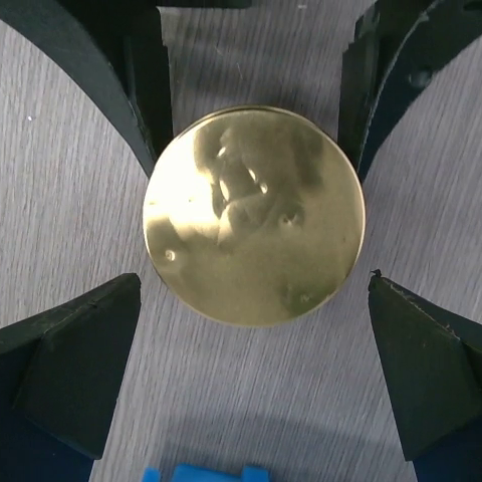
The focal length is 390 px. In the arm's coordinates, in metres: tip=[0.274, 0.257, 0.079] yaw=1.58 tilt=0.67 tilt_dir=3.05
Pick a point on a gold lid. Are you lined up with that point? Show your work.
Gold lid: at (254, 203)
Spot straight below the gripper: (252, 288)
Offset right in the image: about 0.000 m
Offset up in the image: about 0.033 m
Image right, in the arm's axes = (cos(yaw), sin(yaw)) = (cos(1.58), sin(1.58)) = (-0.009, 1.000)
Image up, in the arm's axes = (-sin(yaw), cos(yaw)) = (-1.000, -0.009)
Move = offset right * image right + offset up * image up = 0.000 * (-0.009, 1.000) + 0.033 * (-1.000, -0.009) = (-0.033, 0.000) m
Goal = tip + move = (0.274, 0.257) + (-0.033, 0.000) = (0.241, 0.257) m
Length of the move = sqrt((-0.033)^2 + 0.000^2) = 0.033 m
Lined up (within 0.02 m)? 0.033 >= 0.02, so no
